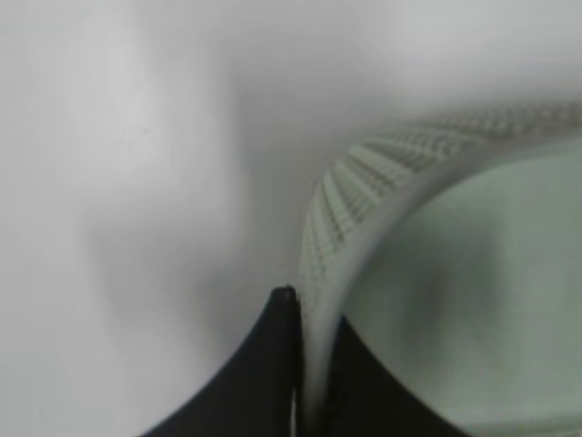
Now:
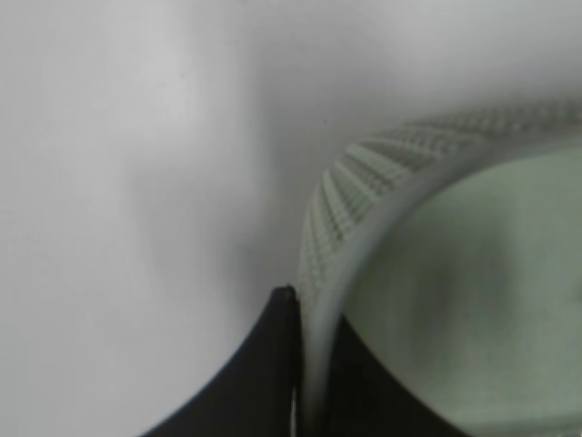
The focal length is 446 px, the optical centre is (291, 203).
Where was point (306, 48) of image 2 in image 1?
[303, 106]
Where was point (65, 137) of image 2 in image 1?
[14, 203]
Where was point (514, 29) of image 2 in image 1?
[539, 88]
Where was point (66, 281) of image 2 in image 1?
[15, 367]
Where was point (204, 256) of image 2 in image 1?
[179, 336]
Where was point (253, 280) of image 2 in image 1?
hidden
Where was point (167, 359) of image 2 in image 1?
out of view
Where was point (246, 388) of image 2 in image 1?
on the gripper
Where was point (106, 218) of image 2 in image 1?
[63, 296]
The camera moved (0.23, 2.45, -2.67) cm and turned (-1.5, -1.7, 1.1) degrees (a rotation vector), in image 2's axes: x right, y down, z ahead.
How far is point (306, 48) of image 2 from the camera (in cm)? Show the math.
Same point in image 1: (303, 106)
Lens distortion: small
Corrected for the turn = (303, 106) rotated by (1.5, 1.7, -1.1) degrees = (314, 93)
Disparity in y = 93 - 48 = 45 px
Pixels from centre = 93 - 203 = -110 px
Depth = (focal length * move down - pixels from centre * move ahead) / disparity = (446 * 2.45 - (-110) * (-2.67)) / 45 = (1092.7 - 293.7) / 45 = 799 / 45 = 17.8 cm
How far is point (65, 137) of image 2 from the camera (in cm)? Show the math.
Same point in image 1: (14, 203)
Lens distortion: small
Corrected for the turn = (14, 203) rotated by (1.5, 1.7, -1.1) degrees = (32, 197)
Disparity in y = 197 - 137 = 60 px
Pixels from centre = 197 - 203 = -6 px
Depth = (focal length * move down - pixels from centre * move ahead) / disparity = (446 * 2.45 - (-6) * (-2.67)) / 60 = (1092.7 - 16.02) / 60 = 1076.68 / 60 = 17.9 cm
